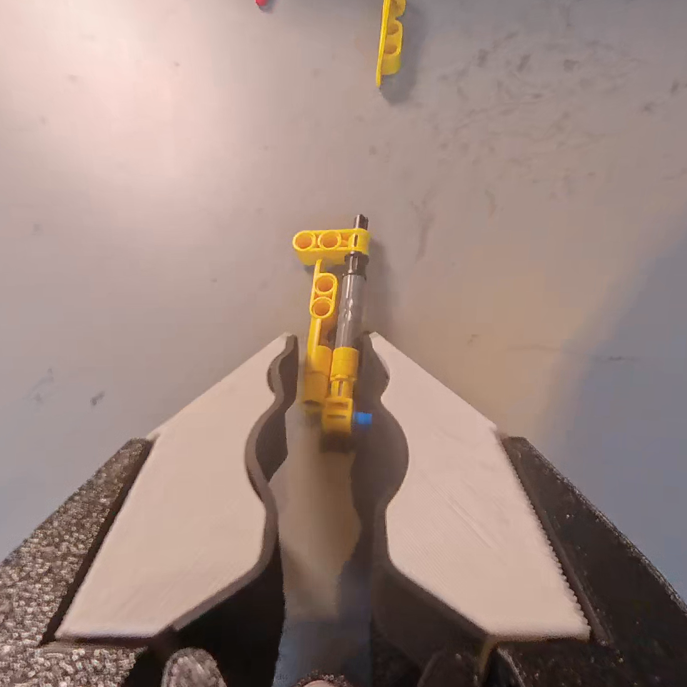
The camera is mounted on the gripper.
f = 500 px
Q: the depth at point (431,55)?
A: 19 centimetres
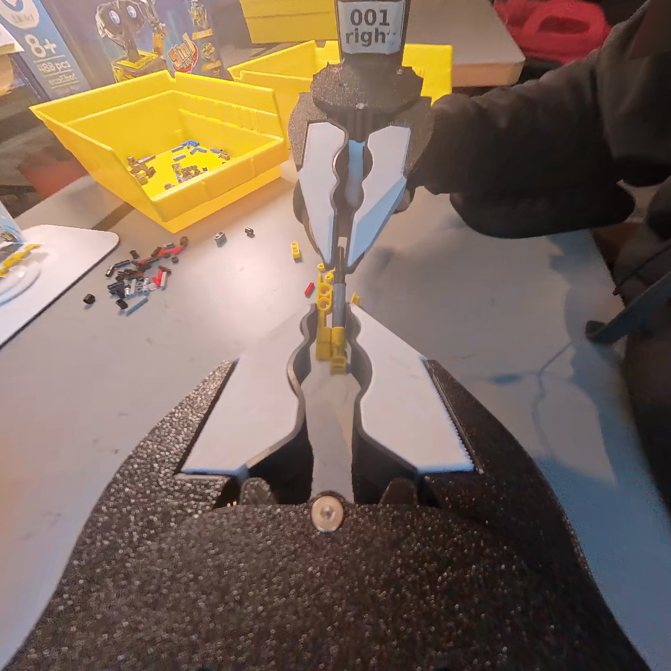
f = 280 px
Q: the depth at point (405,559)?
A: 5 centimetres
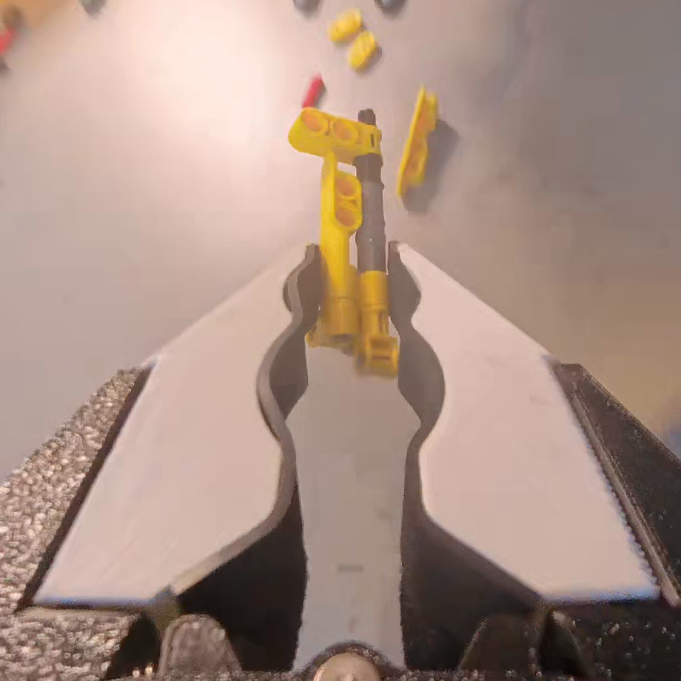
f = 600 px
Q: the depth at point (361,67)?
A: 24 centimetres
